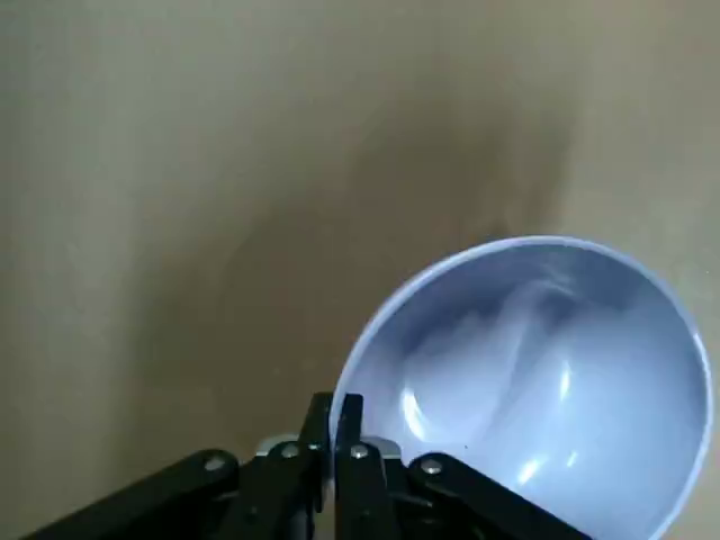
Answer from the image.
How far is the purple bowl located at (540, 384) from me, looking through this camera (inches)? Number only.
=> 7.3
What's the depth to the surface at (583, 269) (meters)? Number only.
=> 0.150
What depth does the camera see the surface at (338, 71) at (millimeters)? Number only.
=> 172
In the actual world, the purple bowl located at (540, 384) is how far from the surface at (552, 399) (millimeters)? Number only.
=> 9
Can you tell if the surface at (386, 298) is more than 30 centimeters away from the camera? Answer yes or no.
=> No
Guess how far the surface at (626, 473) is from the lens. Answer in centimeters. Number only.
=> 17.1
